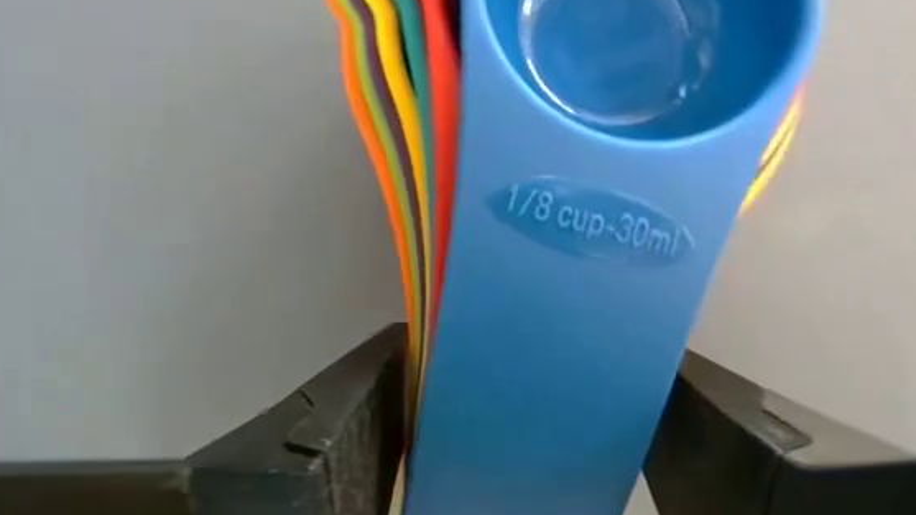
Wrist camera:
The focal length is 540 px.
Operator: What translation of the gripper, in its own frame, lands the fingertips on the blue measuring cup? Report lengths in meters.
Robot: 0.010 meters right, 0.056 meters up and 0.022 meters back from the fingertips.
